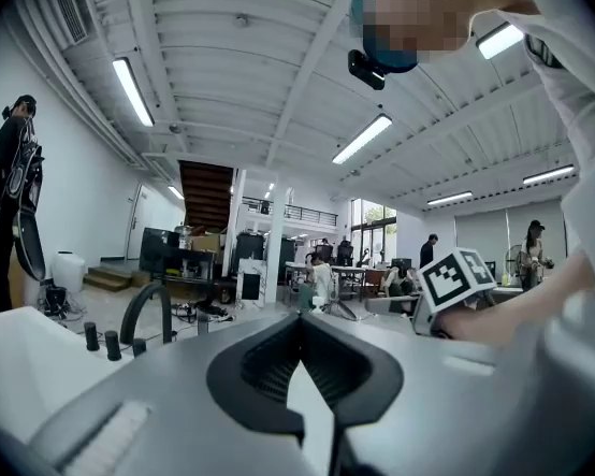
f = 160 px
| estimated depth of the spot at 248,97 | 1.66 meters |
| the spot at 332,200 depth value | 5.56 meters |
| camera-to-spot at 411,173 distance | 2.95 meters |
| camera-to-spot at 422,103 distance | 1.34 meters |
